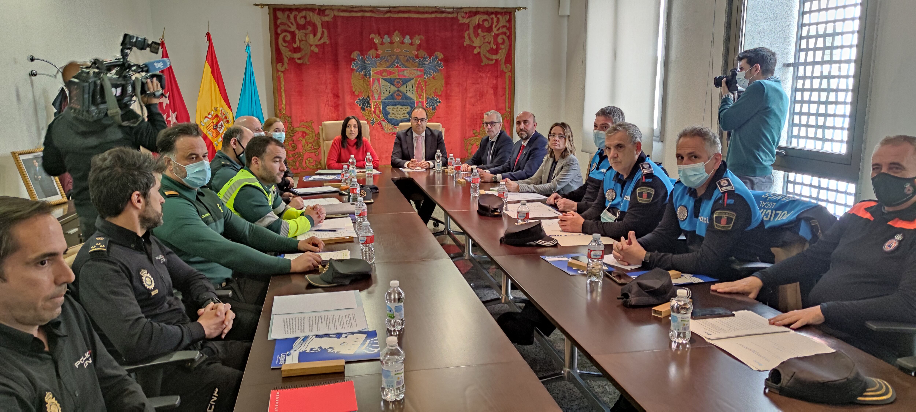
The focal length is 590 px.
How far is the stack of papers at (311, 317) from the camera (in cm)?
187.8
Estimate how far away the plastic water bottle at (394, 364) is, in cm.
136.9
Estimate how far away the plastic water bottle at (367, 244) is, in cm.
256.1
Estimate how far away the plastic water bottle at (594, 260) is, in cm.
222.7
